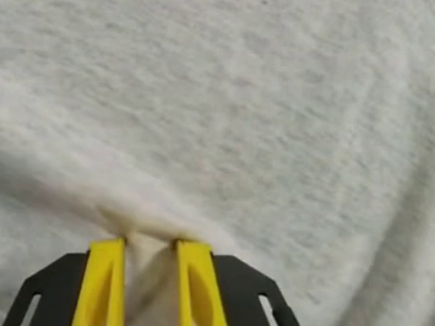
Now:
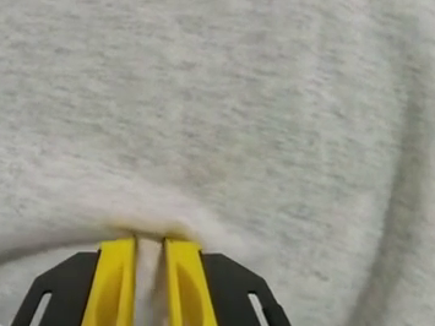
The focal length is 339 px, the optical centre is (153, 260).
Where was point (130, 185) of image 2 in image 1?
[157, 186]
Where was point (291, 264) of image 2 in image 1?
[289, 284]
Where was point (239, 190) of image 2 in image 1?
[260, 212]
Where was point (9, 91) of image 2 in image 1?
[40, 52]
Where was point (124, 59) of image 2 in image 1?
[181, 56]
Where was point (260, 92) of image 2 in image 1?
[302, 127]
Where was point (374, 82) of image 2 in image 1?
[396, 144]
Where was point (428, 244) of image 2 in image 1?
[409, 289]
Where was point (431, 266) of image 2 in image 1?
[408, 307]
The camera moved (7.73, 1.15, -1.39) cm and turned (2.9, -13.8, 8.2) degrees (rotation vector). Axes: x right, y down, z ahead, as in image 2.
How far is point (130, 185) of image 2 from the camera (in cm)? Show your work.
Match in image 1: (157, 186)
Lens distortion: small
Without the rotation = (157, 186) rotated by (-2.9, 13.8, -8.2) degrees = (230, 196)
Parallax in x = 230 - 130 = 100 px
Pixels from centre = 230 - 153 = 77 px
Depth = (focal length * move right - pixels from centre * move ahead) / parallax = (339 * 7.73 - 77 * (-1.39)) / 100 = (2620.47 - (-107.03)) / 100 = 2727.5 / 100 = 27.3 cm
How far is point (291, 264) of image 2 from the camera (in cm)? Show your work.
Match in image 1: (289, 284)
Lens distortion: too large to triangulate
Estimated depth: about 26.7 cm
